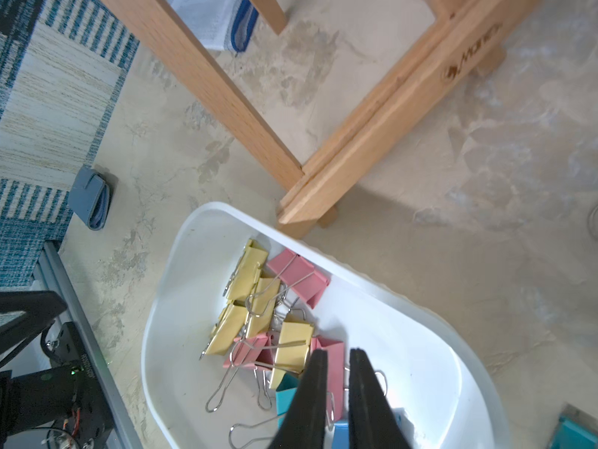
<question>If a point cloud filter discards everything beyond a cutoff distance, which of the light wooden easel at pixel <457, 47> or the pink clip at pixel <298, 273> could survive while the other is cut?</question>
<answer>the light wooden easel</answer>
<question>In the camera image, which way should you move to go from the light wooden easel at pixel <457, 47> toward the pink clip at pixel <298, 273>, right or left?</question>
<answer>left</answer>
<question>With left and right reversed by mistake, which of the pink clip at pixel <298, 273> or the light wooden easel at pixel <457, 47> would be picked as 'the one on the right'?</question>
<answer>the pink clip</answer>
